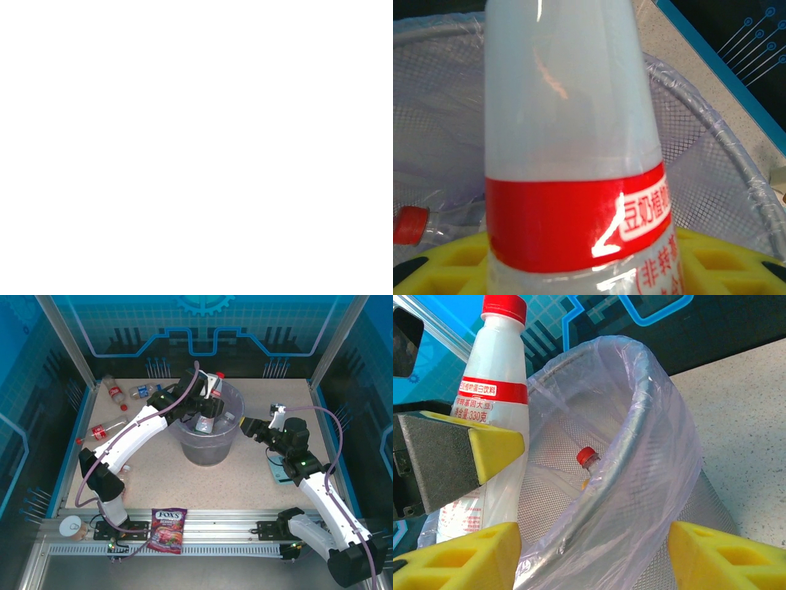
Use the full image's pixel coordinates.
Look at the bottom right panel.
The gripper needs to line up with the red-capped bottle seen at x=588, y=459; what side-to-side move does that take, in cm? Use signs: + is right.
-0.5
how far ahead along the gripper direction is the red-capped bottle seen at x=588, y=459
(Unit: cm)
23.9
